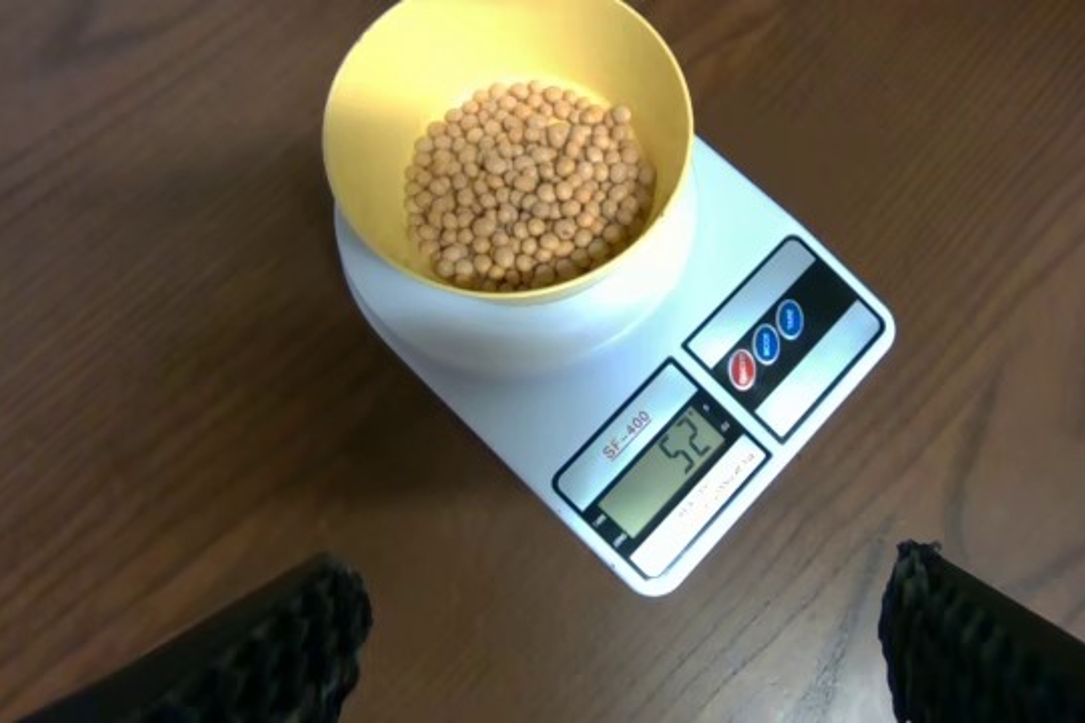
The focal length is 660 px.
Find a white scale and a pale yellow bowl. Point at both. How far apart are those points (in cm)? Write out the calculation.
White scale: pixel (647, 404), depth ~ 25.4 cm
Pale yellow bowl: pixel (447, 47), depth ~ 23.3 cm
Offset across the image ~ 14.8 cm
Depth offset = 25.4 - 23.3 = 2.1 cm
Straight-line distance = sqrt(offset across the image**2 + depth offset**2) = sqrt(14.8**2 + 2.1**2) = 14.9 cm
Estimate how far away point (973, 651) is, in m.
0.08
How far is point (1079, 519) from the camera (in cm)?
26.6
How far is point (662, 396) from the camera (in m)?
0.26
